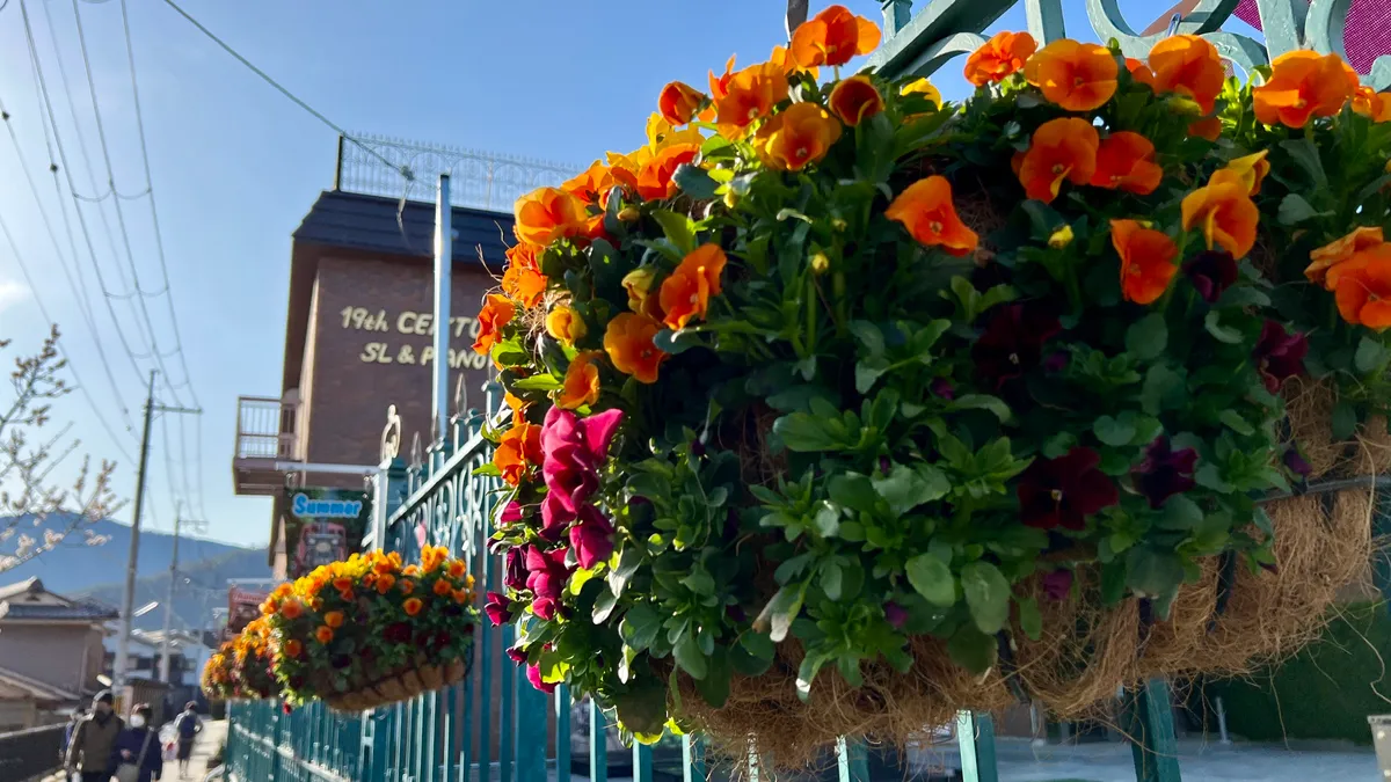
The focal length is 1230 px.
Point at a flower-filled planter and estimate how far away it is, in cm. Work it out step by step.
Position in the image: (373, 630)
Endpoints: (276, 650), (473, 608)
Size in the image = √((473 − 276)² + (650 − 608)²) = 201 px
True size ≈ 60.0 cm
Depth = focal length × true size / size in the image = 1230 × 60.0 / 201 = 367.2 cm
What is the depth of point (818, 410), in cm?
159.8
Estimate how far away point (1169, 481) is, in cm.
154.9
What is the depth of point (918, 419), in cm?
159.0
